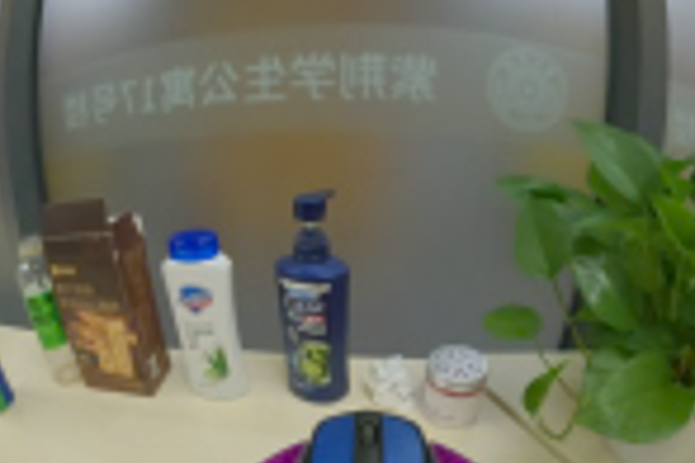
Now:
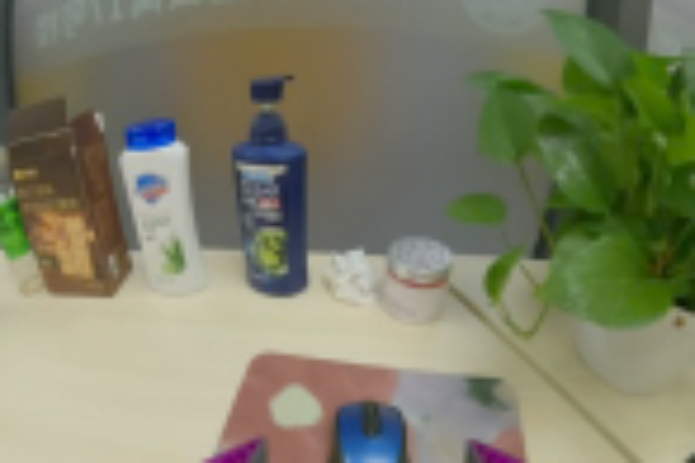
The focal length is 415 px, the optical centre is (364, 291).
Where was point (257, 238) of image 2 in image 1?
[300, 350]
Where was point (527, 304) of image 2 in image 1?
[560, 406]
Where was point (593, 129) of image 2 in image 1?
[623, 247]
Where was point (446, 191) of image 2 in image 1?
[477, 290]
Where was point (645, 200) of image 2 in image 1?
[669, 302]
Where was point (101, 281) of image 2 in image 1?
[142, 380]
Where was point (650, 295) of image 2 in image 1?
[675, 403]
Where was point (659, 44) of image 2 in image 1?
[677, 124]
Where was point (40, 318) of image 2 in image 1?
[78, 410]
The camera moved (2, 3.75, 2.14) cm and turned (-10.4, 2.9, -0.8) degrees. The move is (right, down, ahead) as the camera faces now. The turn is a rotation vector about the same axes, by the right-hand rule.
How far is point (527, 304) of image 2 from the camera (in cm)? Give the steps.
In image 1: (560, 406)
Lens distortion: too large to triangulate
Estimated depth ≈ 49.1 cm
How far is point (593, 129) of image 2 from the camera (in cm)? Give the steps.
In image 1: (623, 247)
Lens distortion: too large to triangulate
Estimated depth ≈ 25.7 cm
